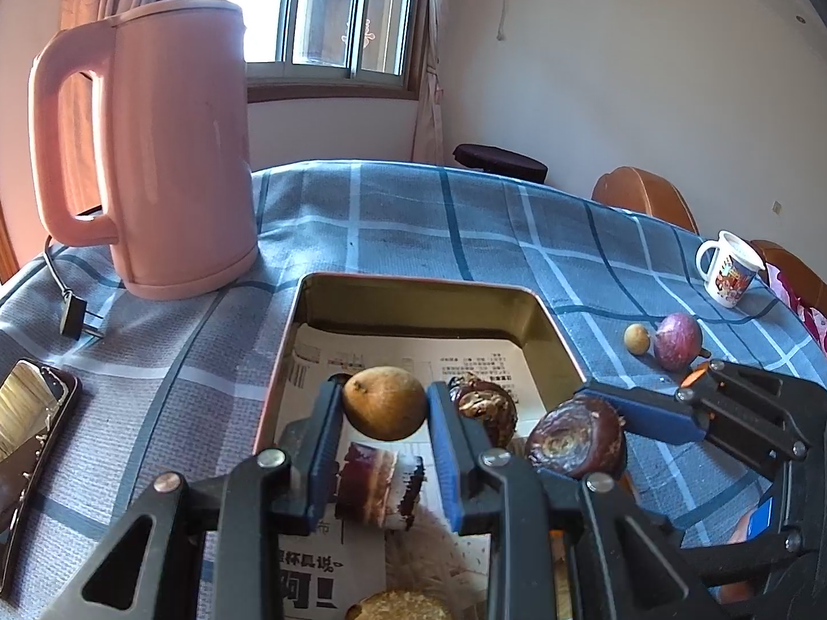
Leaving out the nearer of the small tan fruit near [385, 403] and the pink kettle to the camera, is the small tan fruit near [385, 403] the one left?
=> no
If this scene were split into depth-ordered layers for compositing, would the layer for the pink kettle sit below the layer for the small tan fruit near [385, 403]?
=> yes
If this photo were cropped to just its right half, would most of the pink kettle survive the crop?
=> no
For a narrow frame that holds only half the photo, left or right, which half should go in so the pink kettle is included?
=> left
